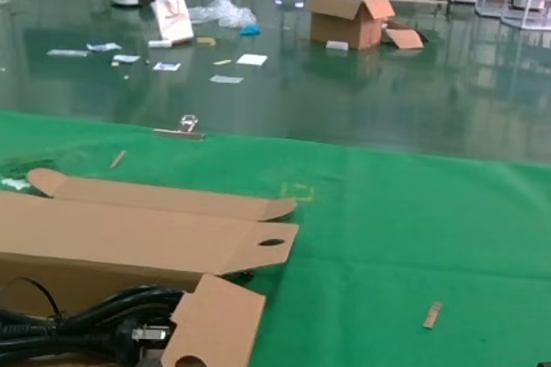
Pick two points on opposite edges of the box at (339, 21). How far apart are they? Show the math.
Physical span ≈ 56.9 cm
Endpoints: (311, 19), (381, 25)
Span in pixels = √((381 − 311)² + (25 − 19)²) = 70 px
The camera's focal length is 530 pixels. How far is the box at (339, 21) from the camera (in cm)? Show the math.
Distance = focal length × physical span / span in pixels = 530 × 56.9 / 70 = 430.8 cm
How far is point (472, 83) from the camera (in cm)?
366.2
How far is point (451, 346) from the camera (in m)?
0.422
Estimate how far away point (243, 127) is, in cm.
275.7
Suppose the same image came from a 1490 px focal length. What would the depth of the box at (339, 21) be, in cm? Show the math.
Distance = focal length × physical span / span in pixels = 1490 × 56.9 / 70 = 1211.2 cm
